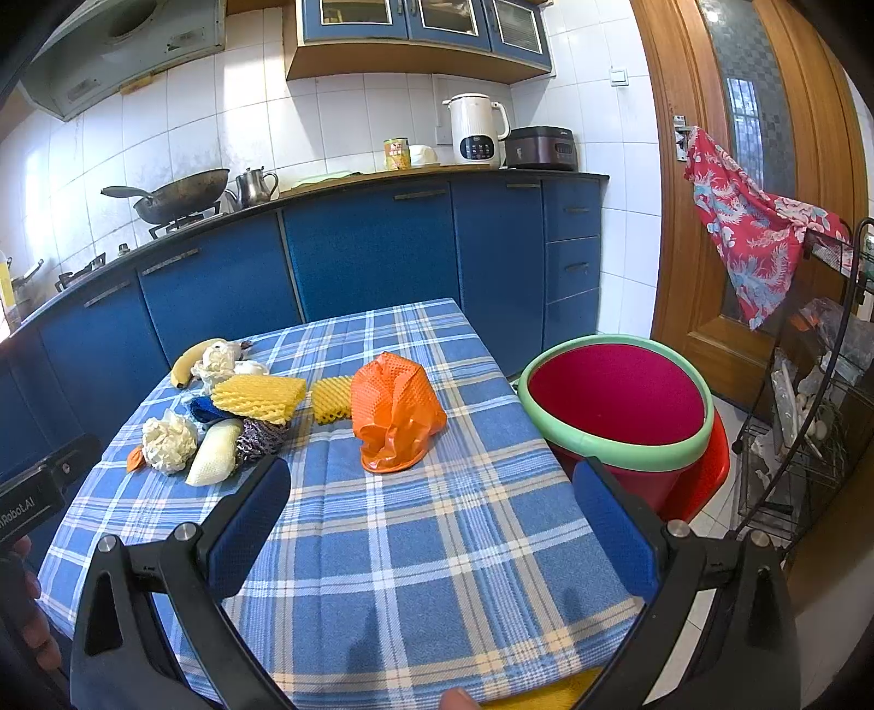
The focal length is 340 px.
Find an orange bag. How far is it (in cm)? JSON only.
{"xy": [399, 413], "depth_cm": 26.5}
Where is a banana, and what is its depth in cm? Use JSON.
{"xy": [180, 376], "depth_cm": 41.5}
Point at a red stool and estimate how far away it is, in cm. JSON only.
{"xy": [702, 479], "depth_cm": 29.6}
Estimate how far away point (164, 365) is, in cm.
63.2
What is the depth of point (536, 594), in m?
0.15
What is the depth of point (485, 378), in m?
0.36
